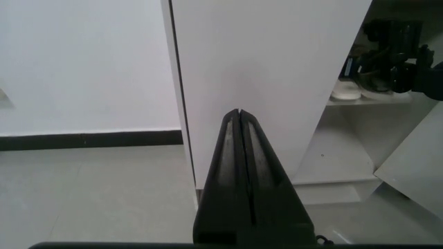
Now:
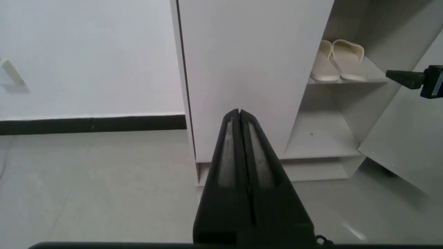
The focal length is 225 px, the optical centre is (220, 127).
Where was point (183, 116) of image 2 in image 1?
[180, 131]
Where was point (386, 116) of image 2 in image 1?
[411, 142]
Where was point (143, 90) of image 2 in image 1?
[138, 105]
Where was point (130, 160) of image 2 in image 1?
[124, 180]
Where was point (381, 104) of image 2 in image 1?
[405, 127]
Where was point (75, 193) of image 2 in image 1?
[63, 218]
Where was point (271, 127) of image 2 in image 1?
[280, 155]
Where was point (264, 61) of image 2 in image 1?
[274, 87]
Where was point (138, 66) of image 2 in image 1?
[132, 80]
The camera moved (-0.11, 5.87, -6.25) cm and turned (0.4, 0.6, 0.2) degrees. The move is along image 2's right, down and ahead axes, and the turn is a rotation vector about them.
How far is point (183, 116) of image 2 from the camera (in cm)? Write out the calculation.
Match in image 1: (180, 131)
Lens distortion: small
Without the rotation = (180, 131) rotated by (-0.4, -0.6, -0.2) degrees = (178, 133)
Shift in y = 133 - 116 = 17 px
Pixels from centre = 133 - 127 = 6 px
Depth = (focal length · move down - pixels from centre · move ahead) / shift = (225 · 5.87 - 6 · (-6.25)) / 17 = (1320.75 - (-37.5)) / 17 = 1358.25 / 17 = 79.9 cm
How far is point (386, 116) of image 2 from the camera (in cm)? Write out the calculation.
Match in image 1: (411, 142)
Lens distortion: too large to triangulate
Depth ≈ 52.2 cm
